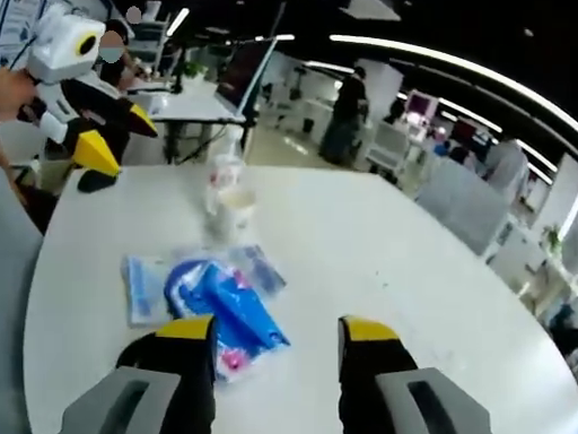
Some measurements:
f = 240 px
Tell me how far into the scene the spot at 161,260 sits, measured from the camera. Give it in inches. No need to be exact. 12in
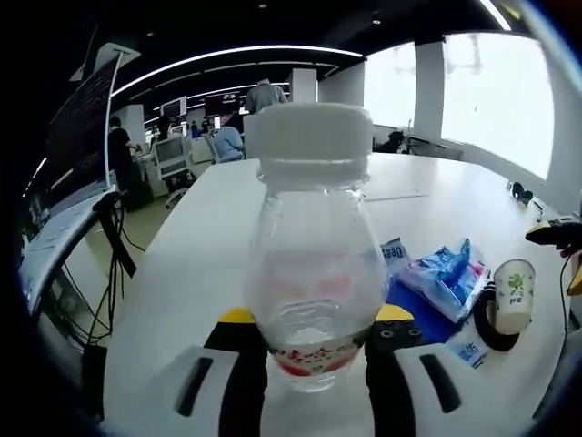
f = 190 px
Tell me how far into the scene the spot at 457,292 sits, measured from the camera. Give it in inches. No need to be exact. 7in
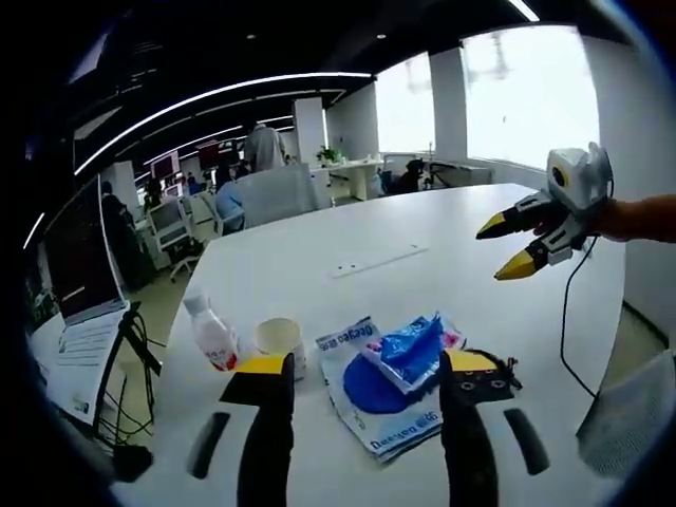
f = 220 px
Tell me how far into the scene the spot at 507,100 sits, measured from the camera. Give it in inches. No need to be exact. 63in
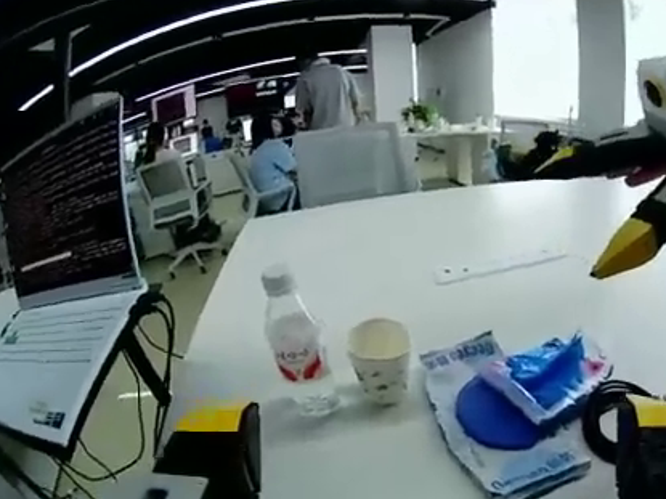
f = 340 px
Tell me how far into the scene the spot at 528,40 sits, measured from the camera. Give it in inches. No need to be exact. 114in
